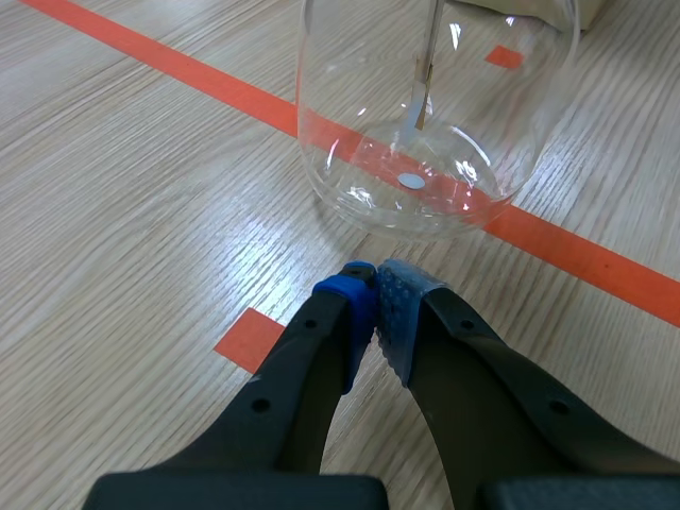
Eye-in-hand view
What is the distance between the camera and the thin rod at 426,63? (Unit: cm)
The thin rod at 426,63 sits about 14.6 centimeters away.
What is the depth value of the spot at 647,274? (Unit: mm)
Approximately 157 millimeters.
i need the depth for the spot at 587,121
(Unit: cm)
20.6 centimeters from the camera.
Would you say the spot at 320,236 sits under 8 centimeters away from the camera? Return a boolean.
False
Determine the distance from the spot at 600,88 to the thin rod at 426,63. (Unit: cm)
Estimated: 13.4 centimeters.
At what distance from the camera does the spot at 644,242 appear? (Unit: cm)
The depth is 16.5 centimeters.
